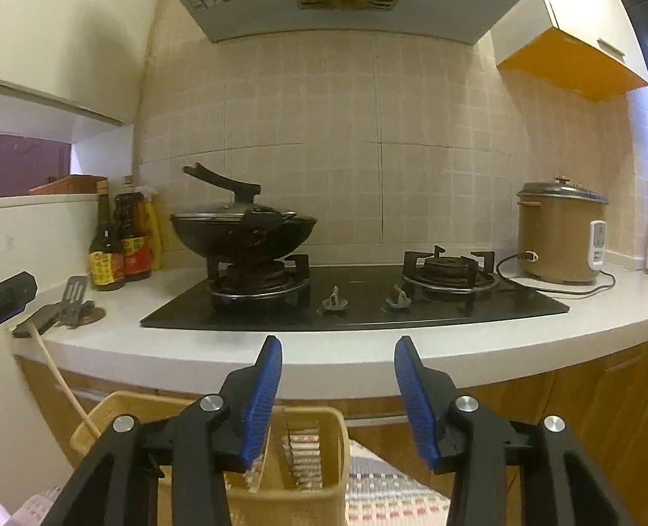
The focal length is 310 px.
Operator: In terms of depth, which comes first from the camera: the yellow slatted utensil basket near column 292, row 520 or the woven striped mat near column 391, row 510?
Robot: The yellow slatted utensil basket
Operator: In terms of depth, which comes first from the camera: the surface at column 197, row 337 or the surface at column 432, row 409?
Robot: The surface at column 432, row 409
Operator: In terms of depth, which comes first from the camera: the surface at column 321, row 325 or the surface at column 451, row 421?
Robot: The surface at column 451, row 421
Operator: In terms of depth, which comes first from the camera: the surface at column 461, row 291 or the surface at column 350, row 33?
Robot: The surface at column 461, row 291
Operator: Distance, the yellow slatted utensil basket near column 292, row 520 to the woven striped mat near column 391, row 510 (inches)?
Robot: About 5.9 inches
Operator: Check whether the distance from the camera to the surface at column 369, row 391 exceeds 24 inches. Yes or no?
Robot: No
